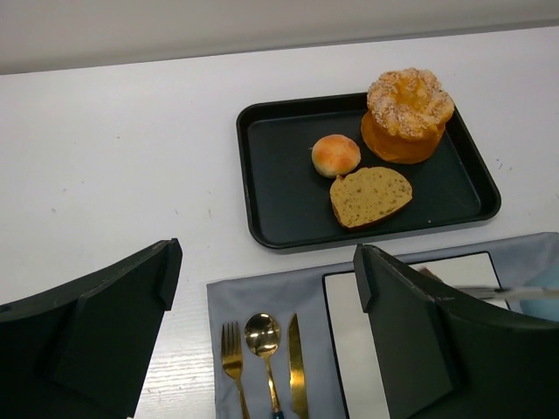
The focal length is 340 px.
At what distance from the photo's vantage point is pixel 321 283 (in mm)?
407

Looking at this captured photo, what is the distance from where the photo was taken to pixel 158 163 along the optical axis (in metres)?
0.50

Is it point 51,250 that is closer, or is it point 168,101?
point 51,250

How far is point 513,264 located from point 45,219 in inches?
24.04

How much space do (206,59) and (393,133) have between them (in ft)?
1.16

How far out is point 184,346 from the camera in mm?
387

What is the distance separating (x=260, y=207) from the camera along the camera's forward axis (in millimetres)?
468

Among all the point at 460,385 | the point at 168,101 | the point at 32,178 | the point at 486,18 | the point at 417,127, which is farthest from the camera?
the point at 486,18

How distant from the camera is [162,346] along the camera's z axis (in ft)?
1.27

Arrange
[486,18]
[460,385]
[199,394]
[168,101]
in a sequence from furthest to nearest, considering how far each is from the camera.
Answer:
[486,18] > [168,101] > [199,394] > [460,385]

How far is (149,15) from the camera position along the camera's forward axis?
1.764 ft

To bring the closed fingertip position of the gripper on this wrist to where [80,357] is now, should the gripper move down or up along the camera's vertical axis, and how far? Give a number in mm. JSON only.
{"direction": "down", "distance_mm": 18}

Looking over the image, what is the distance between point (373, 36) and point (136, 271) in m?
0.68

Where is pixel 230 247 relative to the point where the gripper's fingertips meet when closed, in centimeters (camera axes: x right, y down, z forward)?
(-5.7, 2.8, 29.3)

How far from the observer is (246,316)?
0.40 meters

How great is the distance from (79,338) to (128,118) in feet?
1.72

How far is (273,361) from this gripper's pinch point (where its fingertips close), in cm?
27.2

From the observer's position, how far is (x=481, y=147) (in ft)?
1.71

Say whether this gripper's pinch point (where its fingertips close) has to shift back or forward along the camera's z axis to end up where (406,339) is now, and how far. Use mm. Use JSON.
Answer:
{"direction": "back", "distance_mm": 52}

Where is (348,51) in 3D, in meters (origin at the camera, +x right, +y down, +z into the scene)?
(0.125, -0.289, 0.613)

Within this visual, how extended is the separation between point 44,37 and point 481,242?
72.0cm

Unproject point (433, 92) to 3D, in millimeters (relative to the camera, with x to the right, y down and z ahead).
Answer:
(209, -164, 462)

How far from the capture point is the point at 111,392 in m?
0.10

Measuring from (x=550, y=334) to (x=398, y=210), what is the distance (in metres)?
0.43

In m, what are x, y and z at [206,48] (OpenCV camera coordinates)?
(-0.131, -0.295, 0.613)

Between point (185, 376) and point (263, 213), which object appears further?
point (263, 213)
